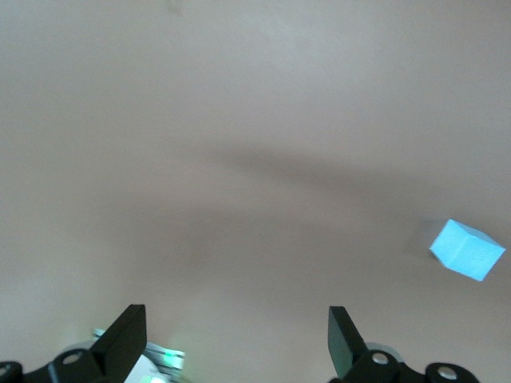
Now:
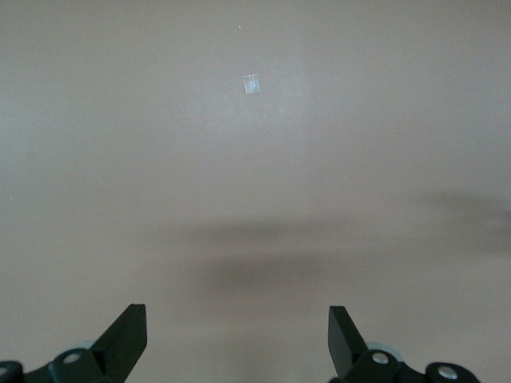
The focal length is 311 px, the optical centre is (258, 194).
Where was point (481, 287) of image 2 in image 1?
[365, 283]
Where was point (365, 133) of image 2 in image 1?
[286, 96]
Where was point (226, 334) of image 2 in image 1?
[114, 260]
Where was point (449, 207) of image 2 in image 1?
[356, 199]
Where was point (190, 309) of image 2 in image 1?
[83, 229]
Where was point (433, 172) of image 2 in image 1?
[350, 158]
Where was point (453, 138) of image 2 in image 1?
[382, 126]
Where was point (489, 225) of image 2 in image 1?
[391, 227]
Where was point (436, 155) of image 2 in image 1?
[358, 140]
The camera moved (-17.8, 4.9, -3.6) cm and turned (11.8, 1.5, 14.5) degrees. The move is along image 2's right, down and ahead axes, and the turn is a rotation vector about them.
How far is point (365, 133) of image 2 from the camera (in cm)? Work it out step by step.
In image 1: (286, 96)
Lens distortion: small
Corrected for the turn = (286, 96) rotated by (-11.8, -1.5, -14.5) degrees = (260, 160)
Disparity in x = 260 - 365 = -105 px
Pixels from centre = 260 - 258 = 2 px
Depth = (focal length · move right - pixels from centre · move ahead) / disparity = (311 · (-17.8) - 2 · (-3.6)) / (-105) = (-5535.8 - (-7.2)) / (-105) = -5528.6 / (-105) = 52.7 cm
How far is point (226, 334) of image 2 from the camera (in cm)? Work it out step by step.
In image 1: (114, 260)
Lens distortion: small
Corrected for the turn = (114, 260) rotated by (-11.8, -1.5, -14.5) degrees = (123, 371)
Disparity in x = 123 - 226 = -103 px
Pixels from centre = 123 - 258 = -135 px
Depth = (focal length · move right - pixels from centre · move ahead) / disparity = (311 · (-17.8) - (-135) · (-3.6)) / (-103) = (-5535.8 - 486) / (-103) = -6021.8 / (-103) = 58.5 cm
